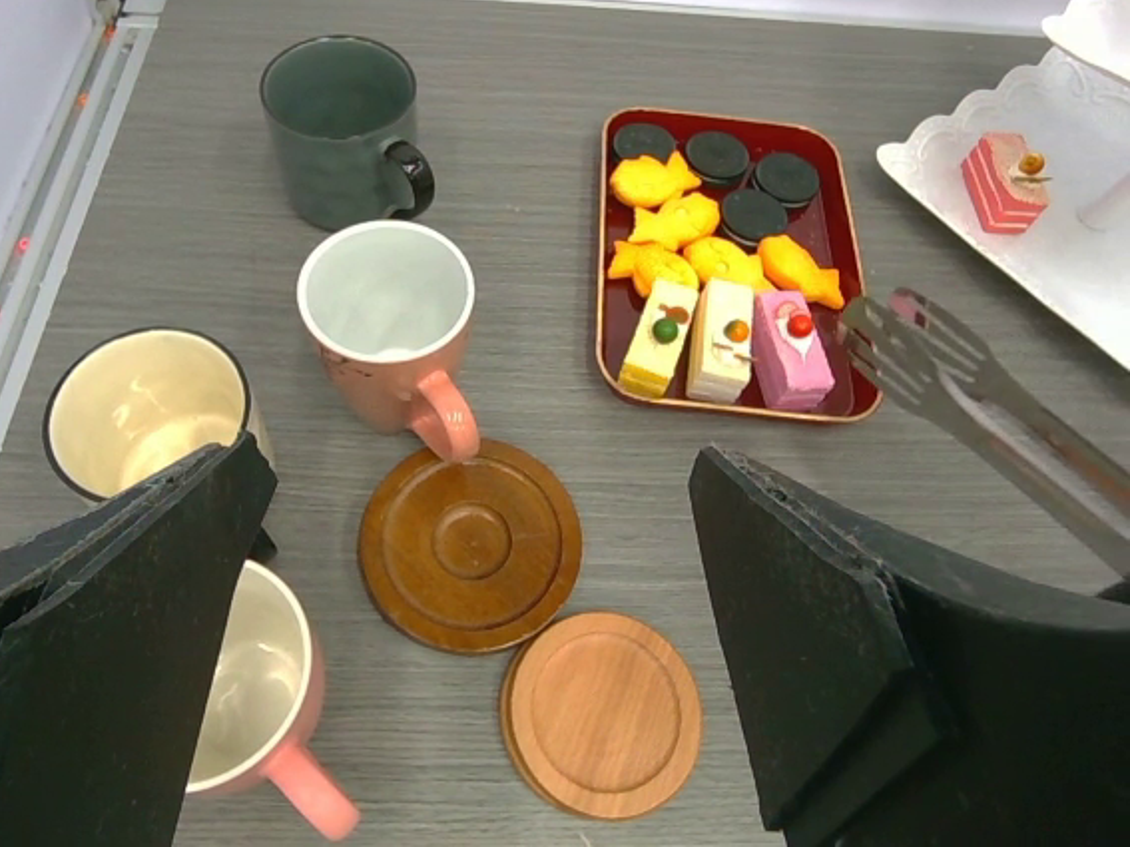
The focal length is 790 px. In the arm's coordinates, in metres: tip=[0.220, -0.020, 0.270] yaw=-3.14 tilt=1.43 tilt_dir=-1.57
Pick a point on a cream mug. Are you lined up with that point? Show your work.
Cream mug: pixel (154, 419)
Where the gripper would land if lowered straight down: (454, 699)
Offset right in the image: about -0.158 m
Offset up in the image: about 0.128 m
Image right, in the arm's axes = (cos(yaw), sin(yaw)) = (cos(-3.14), sin(-3.14)) = (-1.000, -0.002)
Image up, in the arm's axes = (-sin(yaw), cos(yaw)) = (0.002, -1.000)
Move = offset right * image right + offset up * image up = -0.158 * (-1.000, -0.002) + 0.128 * (0.002, -1.000) = (0.158, -0.128) m
Target = tip + move = (0.220, -0.020) + (0.158, -0.128) = (0.378, -0.148) m
Distance to move = sqrt(0.158^2 + (-0.128)^2) = 0.203 m
Lined up (within 0.02 m)? 0.203 >= 0.02, so no
